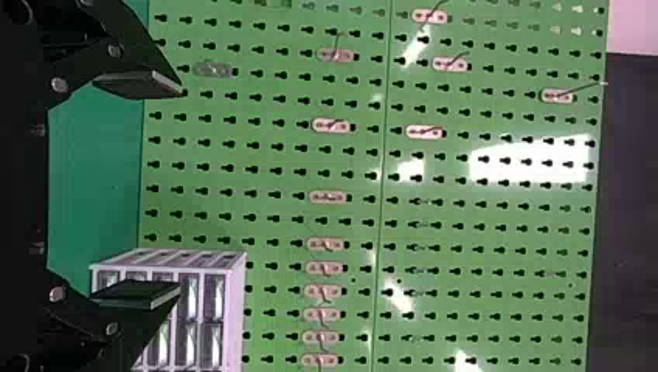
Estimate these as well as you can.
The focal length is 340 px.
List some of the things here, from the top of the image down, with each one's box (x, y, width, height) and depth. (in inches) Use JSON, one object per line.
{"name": "green metal pegboard", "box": [140, 0, 467, 372], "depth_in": 28.9}
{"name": "white plastic drawer cabinet", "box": [90, 248, 157, 124], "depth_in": 21.1}

